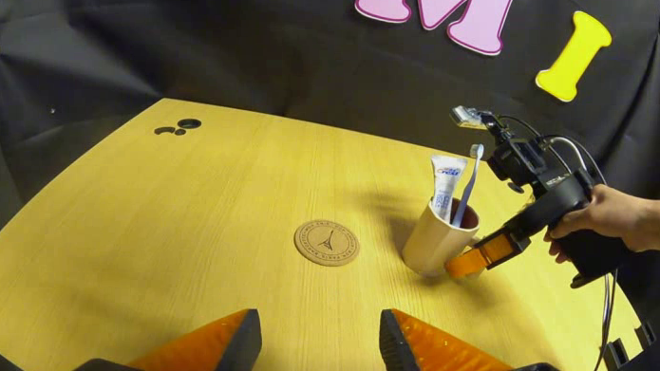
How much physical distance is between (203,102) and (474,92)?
0.685 m

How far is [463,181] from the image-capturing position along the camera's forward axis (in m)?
0.681

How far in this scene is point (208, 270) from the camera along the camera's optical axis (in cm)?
31.9

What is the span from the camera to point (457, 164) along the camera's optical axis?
38.7 cm

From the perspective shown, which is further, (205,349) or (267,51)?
(267,51)

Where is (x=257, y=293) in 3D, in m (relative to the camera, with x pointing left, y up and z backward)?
(0.080, -0.137, -0.313)

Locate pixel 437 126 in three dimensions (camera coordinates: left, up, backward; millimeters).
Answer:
(-280, 174, -745)

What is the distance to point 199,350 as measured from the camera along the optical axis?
0.102 metres

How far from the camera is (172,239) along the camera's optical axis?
0.342 m

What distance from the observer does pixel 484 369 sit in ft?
0.281

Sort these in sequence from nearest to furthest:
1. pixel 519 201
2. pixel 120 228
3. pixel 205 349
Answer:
pixel 205 349
pixel 120 228
pixel 519 201

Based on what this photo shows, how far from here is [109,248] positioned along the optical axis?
295 mm

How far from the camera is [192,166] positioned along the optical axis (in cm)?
48.2

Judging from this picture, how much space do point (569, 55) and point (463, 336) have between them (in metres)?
0.788

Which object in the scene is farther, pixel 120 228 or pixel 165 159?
pixel 165 159

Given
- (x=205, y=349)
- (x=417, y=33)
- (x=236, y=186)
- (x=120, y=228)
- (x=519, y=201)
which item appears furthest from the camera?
(x=519, y=201)

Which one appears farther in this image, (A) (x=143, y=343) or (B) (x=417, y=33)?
(B) (x=417, y=33)

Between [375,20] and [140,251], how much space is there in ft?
2.095

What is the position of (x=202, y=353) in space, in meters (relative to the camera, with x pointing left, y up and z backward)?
(0.052, -0.079, -0.100)

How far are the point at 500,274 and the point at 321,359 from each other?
1.111ft

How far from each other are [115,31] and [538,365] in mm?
866

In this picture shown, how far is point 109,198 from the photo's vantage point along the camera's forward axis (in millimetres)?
361

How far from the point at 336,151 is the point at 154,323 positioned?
1.685 feet
